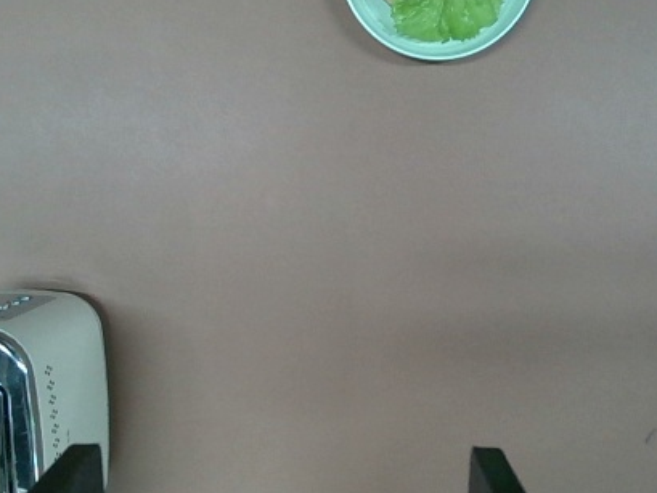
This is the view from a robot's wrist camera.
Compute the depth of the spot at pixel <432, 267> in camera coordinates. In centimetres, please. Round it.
approximately 67 cm
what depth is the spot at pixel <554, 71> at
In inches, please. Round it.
approximately 25 in
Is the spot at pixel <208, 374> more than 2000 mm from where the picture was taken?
no
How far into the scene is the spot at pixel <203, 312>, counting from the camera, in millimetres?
approximately 674 mm
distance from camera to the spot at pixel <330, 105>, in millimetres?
approximately 649 mm
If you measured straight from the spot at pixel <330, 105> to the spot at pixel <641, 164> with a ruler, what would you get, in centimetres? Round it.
approximately 33 cm
